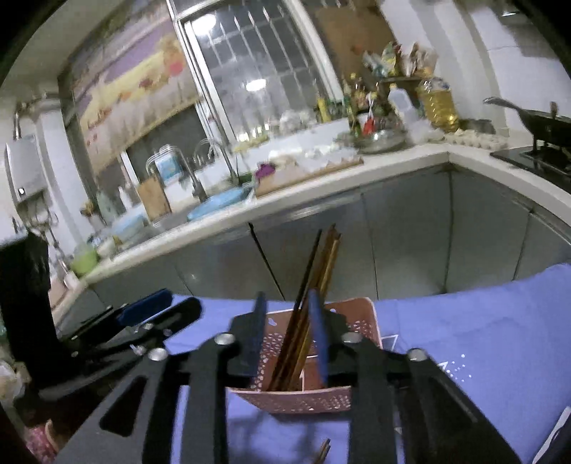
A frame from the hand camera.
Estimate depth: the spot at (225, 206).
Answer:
It's roughly 79.7 cm from the lens.
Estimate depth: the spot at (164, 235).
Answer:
It's roughly 81.3 cm from the lens.
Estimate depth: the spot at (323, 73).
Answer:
It's roughly 95.6 cm from the lens.
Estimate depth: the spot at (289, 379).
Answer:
It's roughly 20.9 cm from the lens.
